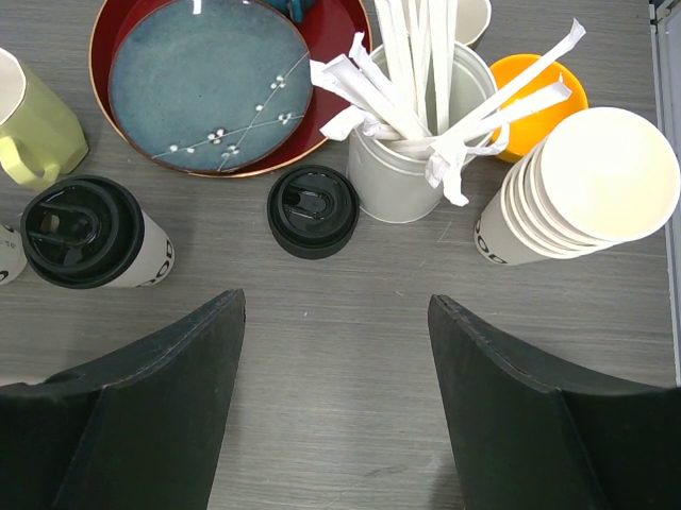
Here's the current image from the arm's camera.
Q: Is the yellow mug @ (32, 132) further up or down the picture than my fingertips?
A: In the picture, the yellow mug @ (32, 132) appears further up.
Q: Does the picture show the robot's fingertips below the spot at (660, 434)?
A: No.
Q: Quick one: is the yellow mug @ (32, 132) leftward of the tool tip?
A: Yes
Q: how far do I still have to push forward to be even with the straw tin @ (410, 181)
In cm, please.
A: The straw tin @ (410, 181) is 16.4 cm ahead.
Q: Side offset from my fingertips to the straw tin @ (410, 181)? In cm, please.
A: About 5.4 cm right.
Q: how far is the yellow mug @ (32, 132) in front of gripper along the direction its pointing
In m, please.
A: That'd be 0.225 m.
